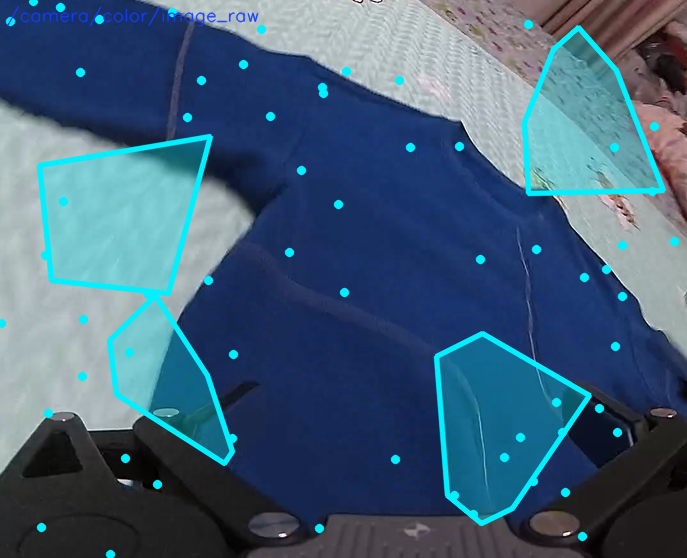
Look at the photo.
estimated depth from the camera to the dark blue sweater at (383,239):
30.7 centimetres
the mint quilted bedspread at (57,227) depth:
19.8 centimetres
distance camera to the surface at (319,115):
34.2 centimetres
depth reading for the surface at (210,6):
35.5 centimetres
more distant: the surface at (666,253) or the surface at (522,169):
The surface at (666,253)
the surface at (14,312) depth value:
16.8 centimetres
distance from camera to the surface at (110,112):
23.8 centimetres
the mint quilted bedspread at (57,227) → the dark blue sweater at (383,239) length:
19.6 centimetres
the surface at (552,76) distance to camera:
95.8 centimetres
